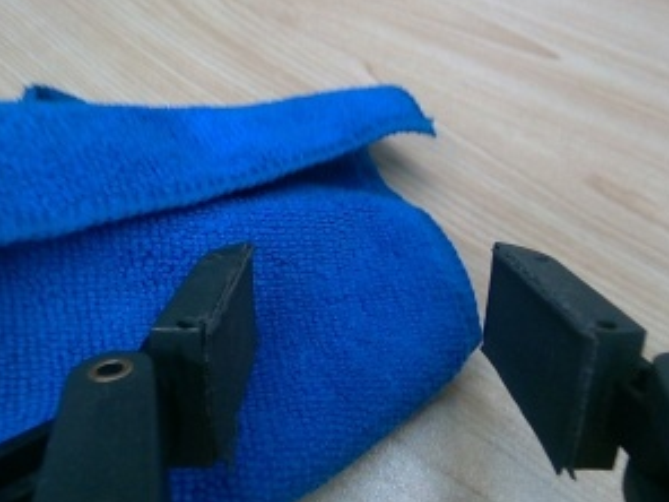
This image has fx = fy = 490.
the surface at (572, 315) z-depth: 71 mm
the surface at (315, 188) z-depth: 129 mm
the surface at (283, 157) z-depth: 131 mm
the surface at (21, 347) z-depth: 85 mm
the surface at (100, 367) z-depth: 63 mm
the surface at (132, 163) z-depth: 120 mm
